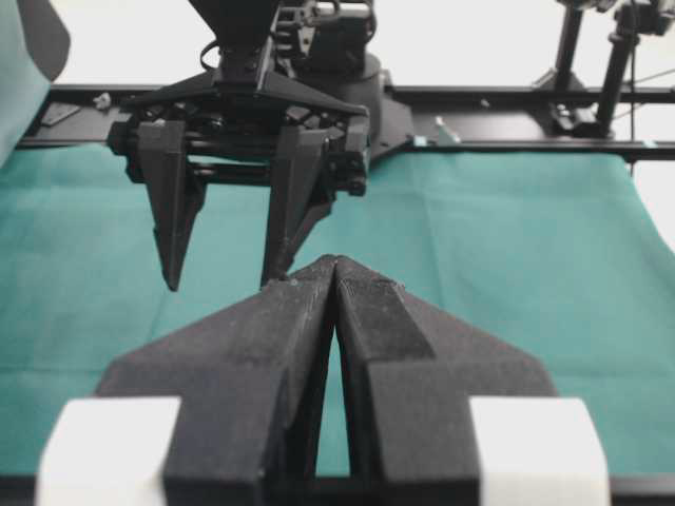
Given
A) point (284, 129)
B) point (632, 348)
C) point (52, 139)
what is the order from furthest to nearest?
point (52, 139) → point (632, 348) → point (284, 129)

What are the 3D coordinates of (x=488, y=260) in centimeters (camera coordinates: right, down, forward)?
(13.4, 1.0, 55.2)

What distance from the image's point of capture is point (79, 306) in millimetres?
500

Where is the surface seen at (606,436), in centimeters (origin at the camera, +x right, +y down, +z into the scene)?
(18.0, 12.1, 42.8)

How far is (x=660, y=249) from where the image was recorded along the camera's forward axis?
1.866 ft

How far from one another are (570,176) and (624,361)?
0.770ft

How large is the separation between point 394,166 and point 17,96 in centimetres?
38.2

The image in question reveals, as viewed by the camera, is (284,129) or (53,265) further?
(53,265)

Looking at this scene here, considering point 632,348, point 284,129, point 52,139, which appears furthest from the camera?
point 52,139

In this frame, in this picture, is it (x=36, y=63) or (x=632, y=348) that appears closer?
(x=632, y=348)

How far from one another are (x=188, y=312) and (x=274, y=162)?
215 millimetres

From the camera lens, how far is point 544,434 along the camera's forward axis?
54 mm

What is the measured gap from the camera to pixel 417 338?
7.2 centimetres

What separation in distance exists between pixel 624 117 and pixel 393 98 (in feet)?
0.90

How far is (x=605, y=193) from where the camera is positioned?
0.63 meters

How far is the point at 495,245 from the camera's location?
567mm

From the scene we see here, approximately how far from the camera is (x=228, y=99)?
32.5 cm

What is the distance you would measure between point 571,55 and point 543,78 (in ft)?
0.13

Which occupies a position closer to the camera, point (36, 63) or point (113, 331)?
point (113, 331)

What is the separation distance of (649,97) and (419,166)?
366 millimetres

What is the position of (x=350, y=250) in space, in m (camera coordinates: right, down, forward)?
(0.021, 0.001, 0.556)

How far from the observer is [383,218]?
59.2 cm

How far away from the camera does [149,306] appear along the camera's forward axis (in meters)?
0.50
